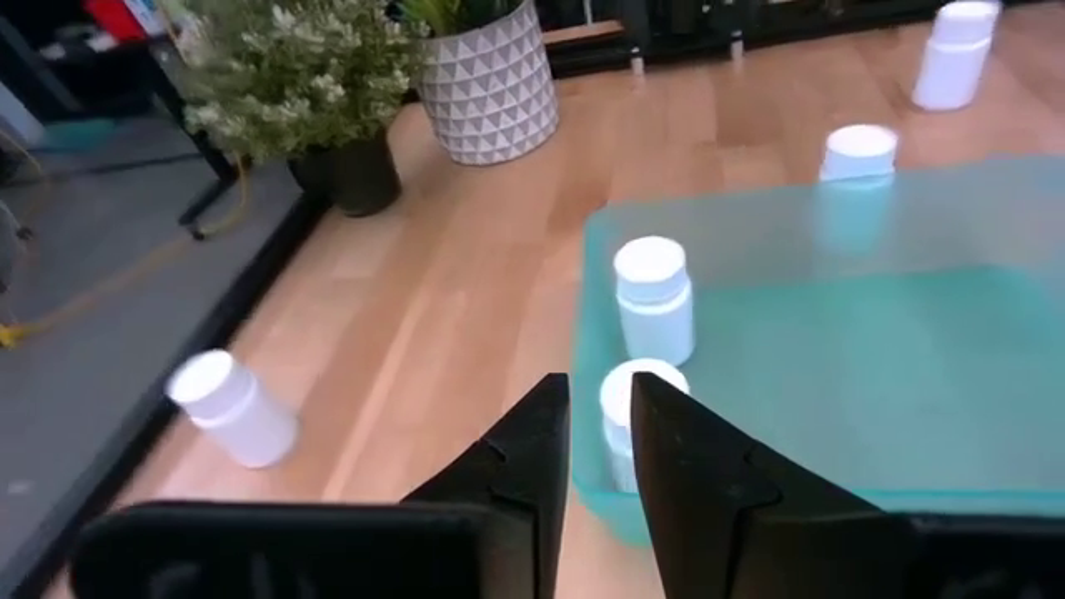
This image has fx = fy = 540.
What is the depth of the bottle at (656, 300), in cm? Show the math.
Physical size ≈ 3.9 cm
Edges: (618, 303), (691, 299)
Size in pixels = sqrt((691 - 618)^2 + (303 - 299)^2) = 73 px
Distance = focal length * physical size / size in pixels = 540 * 3.9 / 73 = 28.8 cm
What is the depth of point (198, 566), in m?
0.037
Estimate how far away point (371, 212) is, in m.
0.526
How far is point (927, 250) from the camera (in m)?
0.314
